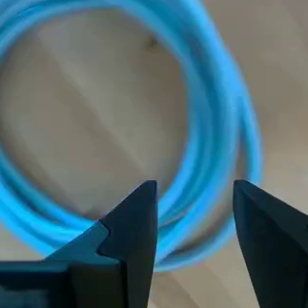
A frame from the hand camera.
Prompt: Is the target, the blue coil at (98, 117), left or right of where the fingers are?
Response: Left

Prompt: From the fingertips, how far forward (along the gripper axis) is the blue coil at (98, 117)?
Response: Roughly 41 mm

